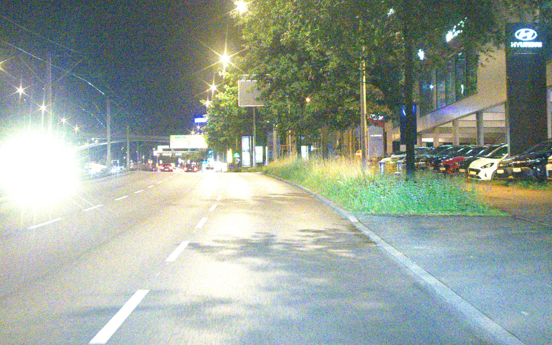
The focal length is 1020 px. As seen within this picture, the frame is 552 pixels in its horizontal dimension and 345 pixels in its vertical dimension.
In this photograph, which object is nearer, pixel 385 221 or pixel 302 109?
pixel 385 221

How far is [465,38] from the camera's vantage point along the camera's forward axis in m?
22.5

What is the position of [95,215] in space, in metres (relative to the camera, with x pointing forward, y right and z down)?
(23.71, -4.22, 1.01)

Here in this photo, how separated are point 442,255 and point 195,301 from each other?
5.08 m

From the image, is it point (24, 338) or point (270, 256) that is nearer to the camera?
point (24, 338)

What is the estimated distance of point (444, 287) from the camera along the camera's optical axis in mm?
11287

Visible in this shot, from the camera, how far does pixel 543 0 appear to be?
23.3 metres

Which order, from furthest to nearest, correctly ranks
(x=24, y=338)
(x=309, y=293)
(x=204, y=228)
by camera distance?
(x=204, y=228), (x=309, y=293), (x=24, y=338)

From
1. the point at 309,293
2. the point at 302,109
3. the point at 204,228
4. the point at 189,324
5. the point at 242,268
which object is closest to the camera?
the point at 189,324

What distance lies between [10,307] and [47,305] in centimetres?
36

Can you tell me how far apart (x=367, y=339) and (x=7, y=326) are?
316 cm

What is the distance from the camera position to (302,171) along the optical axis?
173 feet

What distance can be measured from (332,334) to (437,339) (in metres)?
0.89

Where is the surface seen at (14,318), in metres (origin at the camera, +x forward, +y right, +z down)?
(9.39, -2.41, 1.34)

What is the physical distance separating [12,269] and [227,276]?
2.84m

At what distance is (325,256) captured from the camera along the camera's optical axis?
15.0 m

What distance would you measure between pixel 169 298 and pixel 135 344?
253cm

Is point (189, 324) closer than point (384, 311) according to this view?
Yes

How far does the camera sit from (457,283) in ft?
37.6

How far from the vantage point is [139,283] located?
11727 mm

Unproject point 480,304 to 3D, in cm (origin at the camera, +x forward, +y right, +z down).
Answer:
(999, 201, 129)

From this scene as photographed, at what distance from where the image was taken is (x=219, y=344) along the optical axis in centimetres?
823

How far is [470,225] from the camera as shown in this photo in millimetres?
18652
